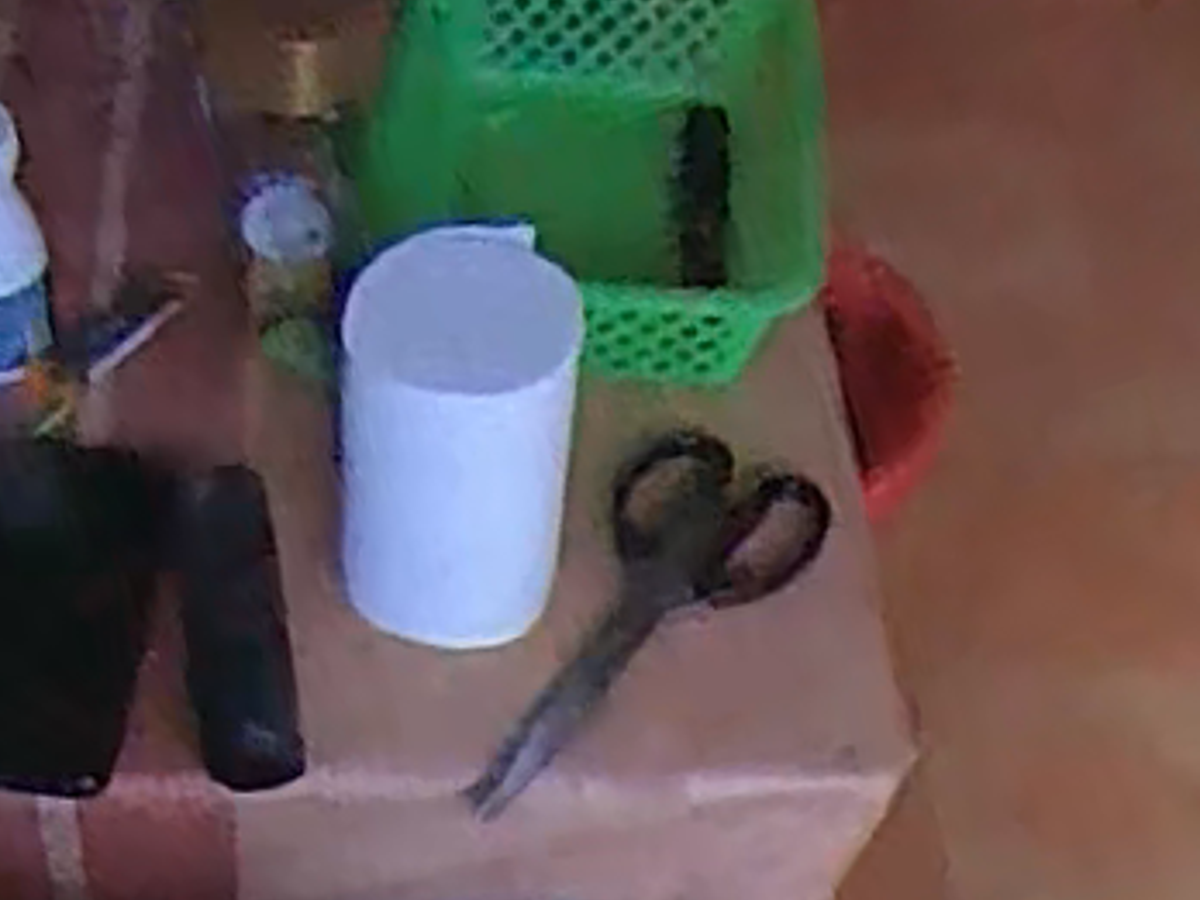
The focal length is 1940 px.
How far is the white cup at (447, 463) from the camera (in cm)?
68.5
